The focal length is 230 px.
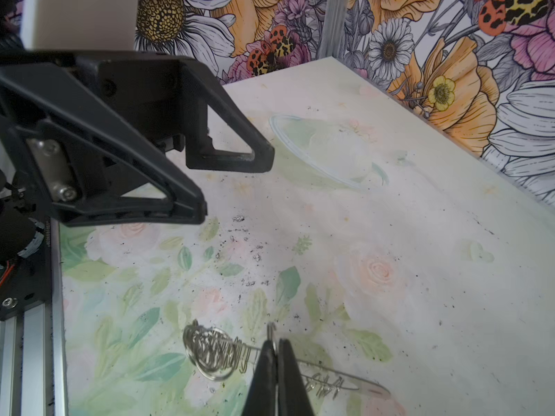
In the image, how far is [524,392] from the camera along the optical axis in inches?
9.73

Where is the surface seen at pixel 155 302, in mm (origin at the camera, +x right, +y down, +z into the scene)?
(-156, 112, 291)

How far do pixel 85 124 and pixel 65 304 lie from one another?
0.314 meters

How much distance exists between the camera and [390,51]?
59.6 cm

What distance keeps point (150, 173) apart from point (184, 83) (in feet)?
0.279

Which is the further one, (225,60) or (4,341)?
(225,60)

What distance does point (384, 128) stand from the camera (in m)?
0.511

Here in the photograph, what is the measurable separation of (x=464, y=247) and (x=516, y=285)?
2.86 inches

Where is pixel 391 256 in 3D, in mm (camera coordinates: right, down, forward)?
(166, 66, 337)

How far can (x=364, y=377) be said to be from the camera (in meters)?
0.251

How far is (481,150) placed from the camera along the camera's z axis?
493 mm

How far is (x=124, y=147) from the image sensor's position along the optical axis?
91 mm

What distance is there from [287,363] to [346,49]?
82.6 cm

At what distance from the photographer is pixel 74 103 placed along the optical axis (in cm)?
9.1

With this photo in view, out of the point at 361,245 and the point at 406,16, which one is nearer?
the point at 361,245

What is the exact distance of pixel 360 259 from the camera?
13.12 inches

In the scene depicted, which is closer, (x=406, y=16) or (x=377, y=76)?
(x=406, y=16)
